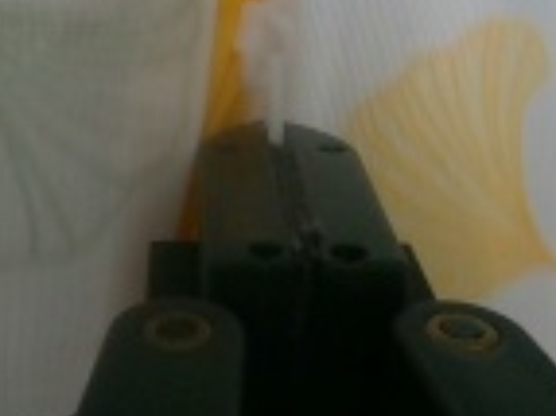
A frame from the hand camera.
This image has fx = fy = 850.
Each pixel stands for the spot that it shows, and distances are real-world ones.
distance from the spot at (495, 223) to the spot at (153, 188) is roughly 0.06m
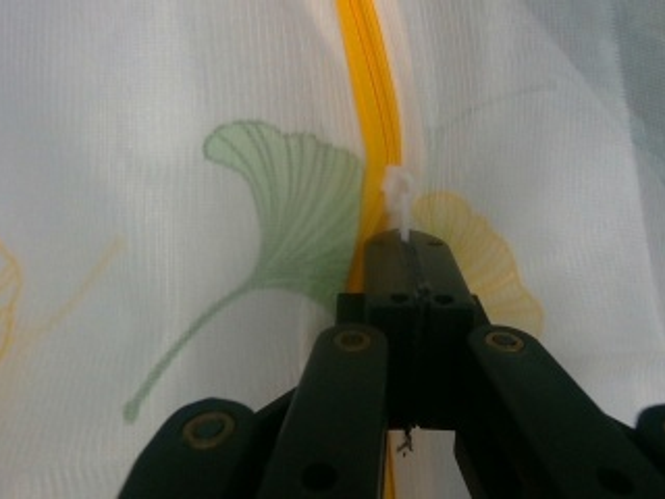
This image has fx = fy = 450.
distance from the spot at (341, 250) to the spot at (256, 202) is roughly 0.02m
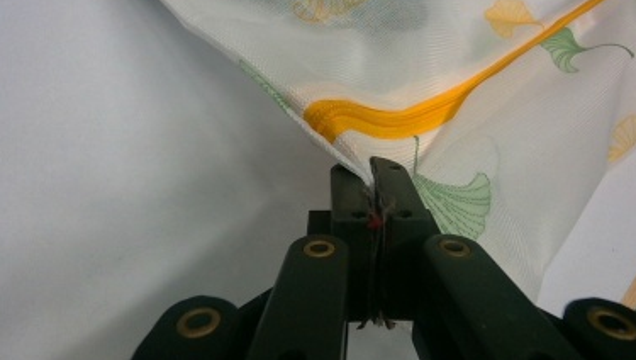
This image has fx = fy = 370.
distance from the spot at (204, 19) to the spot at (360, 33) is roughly 0.08m
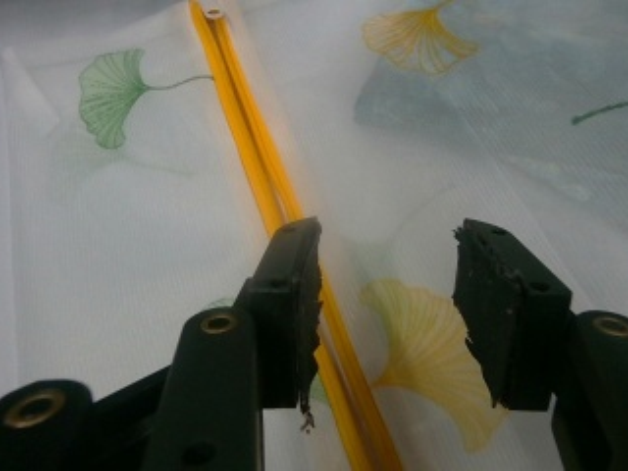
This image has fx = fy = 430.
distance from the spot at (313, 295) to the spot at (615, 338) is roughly 0.05m
